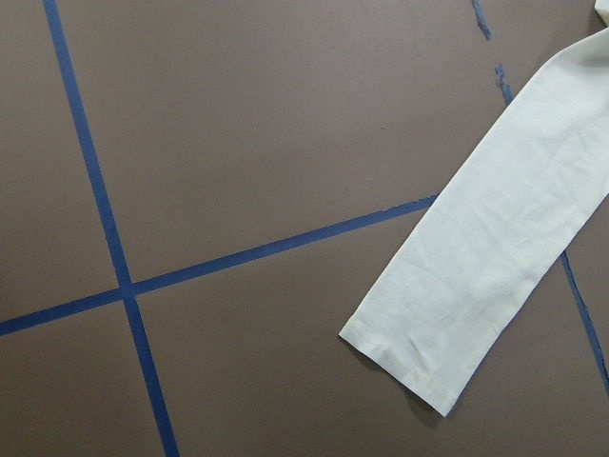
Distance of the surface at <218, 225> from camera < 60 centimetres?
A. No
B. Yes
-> B
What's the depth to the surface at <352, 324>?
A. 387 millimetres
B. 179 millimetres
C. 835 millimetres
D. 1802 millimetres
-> A
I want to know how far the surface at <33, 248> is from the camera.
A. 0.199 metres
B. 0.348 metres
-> B
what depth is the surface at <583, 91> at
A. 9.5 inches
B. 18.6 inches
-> B
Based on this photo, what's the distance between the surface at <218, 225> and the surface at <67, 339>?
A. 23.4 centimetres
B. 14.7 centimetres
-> B
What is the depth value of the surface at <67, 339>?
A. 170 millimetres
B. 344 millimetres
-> B
